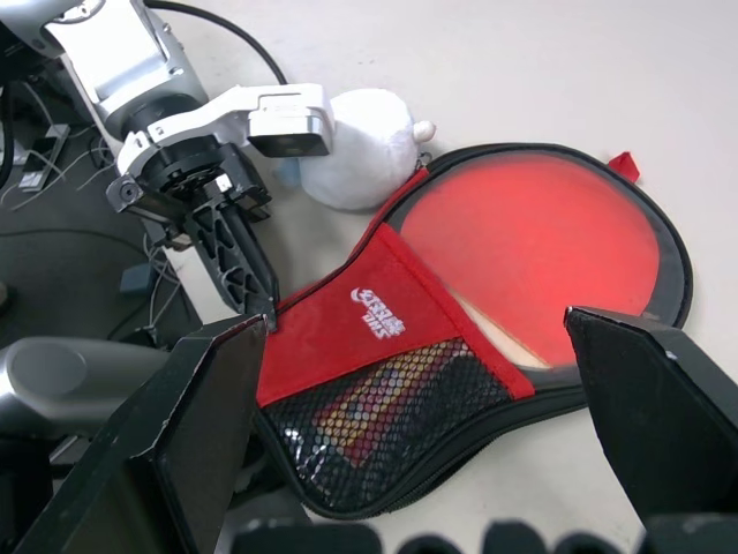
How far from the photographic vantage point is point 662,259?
0.883ft

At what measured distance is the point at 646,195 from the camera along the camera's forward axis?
29.0 cm

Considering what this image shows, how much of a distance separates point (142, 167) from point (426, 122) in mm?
172

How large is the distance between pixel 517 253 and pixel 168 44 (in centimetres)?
23.0

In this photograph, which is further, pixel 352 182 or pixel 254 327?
pixel 352 182

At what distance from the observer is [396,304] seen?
0.255 metres

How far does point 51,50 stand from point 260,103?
0.426 ft

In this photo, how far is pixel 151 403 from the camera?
0.064 metres

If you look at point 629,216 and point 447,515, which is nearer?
point 447,515

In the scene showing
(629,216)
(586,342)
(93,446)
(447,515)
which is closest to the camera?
(93,446)

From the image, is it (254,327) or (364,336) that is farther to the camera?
(364,336)

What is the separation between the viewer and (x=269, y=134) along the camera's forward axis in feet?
0.755

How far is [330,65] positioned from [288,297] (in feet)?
0.752

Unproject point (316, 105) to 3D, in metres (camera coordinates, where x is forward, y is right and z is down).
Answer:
(0.232, -0.024, -0.087)

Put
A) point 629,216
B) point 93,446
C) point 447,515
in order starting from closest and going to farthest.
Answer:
point 93,446
point 447,515
point 629,216

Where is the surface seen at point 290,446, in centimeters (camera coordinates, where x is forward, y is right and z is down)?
(22.5, -3.6, 8.4)

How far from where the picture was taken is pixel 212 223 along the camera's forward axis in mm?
246

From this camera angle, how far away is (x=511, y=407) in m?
0.226

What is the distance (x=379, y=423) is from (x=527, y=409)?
0.074 m

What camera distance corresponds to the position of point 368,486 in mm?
214

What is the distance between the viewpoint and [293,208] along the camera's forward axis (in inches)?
12.28

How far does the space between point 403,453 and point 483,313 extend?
0.090m

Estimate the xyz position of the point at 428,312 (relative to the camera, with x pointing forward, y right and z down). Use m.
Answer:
(0.251, 0.036, 0.019)
